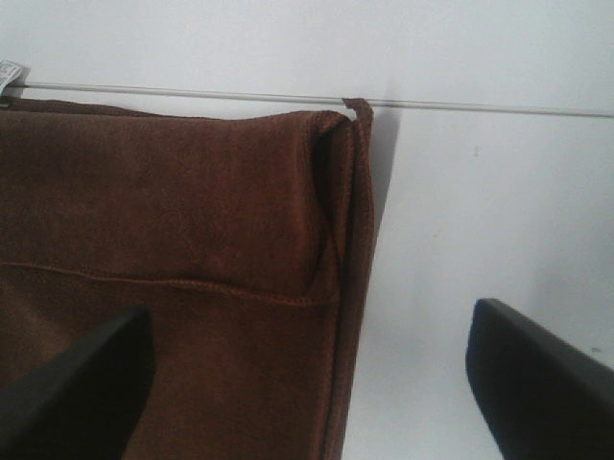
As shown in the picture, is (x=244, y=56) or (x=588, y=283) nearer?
(x=588, y=283)

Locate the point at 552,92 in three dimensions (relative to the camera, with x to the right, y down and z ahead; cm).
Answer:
(9.3, -4.6, 18.3)

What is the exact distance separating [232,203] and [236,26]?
96mm

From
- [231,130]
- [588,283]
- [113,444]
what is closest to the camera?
[113,444]

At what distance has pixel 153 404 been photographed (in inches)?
7.84

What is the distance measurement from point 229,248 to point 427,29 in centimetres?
12.5

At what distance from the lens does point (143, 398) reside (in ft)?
0.371

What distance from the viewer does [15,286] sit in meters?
0.234

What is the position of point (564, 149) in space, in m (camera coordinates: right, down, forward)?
(0.093, -0.023, 0.175)

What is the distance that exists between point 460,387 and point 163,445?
119 mm

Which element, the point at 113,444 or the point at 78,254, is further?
the point at 78,254

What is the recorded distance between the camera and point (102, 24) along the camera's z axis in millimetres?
271

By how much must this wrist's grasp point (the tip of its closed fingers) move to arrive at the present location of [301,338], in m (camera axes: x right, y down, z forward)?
(-0.002, 0.017, 0.063)

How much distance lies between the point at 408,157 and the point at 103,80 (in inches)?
6.90

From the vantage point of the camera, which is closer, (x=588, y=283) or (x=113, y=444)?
(x=113, y=444)

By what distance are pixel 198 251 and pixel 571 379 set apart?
0.154 metres

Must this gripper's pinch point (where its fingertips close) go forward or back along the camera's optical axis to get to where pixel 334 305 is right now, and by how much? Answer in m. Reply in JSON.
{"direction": "forward", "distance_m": 0.062}

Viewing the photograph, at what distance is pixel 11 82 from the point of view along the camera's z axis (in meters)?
0.289

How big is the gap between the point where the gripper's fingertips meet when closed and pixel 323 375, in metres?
0.066

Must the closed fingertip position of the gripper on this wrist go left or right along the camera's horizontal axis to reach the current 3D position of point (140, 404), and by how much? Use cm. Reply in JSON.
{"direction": "left", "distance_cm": 3.8}

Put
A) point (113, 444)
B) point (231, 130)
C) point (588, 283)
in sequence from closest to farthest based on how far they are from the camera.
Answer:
point (113, 444)
point (588, 283)
point (231, 130)

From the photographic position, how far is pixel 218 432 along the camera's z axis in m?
0.188

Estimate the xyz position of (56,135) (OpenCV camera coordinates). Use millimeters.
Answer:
(-125, -39, 242)

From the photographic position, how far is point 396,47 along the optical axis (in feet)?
0.683

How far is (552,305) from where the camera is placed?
0.165 m

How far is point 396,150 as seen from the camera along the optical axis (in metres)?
0.197
